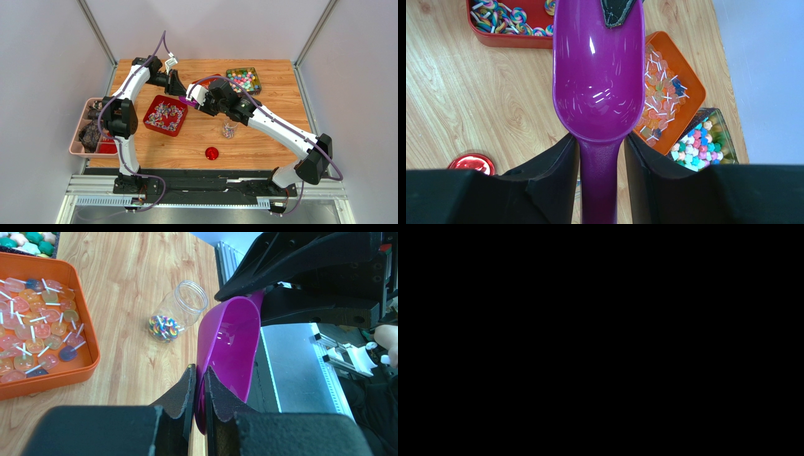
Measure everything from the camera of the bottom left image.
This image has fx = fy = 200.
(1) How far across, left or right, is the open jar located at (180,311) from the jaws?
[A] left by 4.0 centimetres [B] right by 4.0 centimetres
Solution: [A]
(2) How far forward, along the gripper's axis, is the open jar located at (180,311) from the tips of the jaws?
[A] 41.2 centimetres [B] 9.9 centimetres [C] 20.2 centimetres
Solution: [C]
